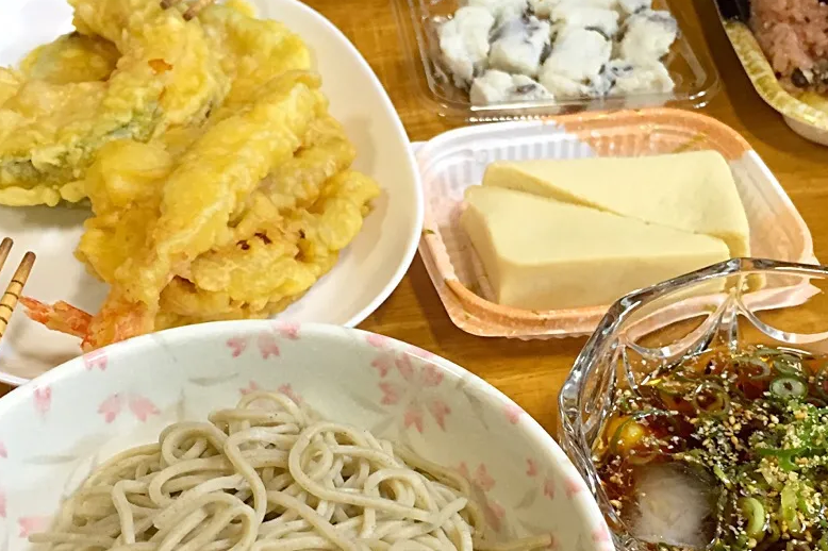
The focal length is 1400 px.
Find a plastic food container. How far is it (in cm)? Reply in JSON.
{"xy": [585, 140], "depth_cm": 56.3}
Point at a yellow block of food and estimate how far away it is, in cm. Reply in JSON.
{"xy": [642, 190], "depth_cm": 53.0}
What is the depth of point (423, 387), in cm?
41.0
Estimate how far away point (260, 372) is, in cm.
41.4
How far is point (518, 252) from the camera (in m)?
0.498
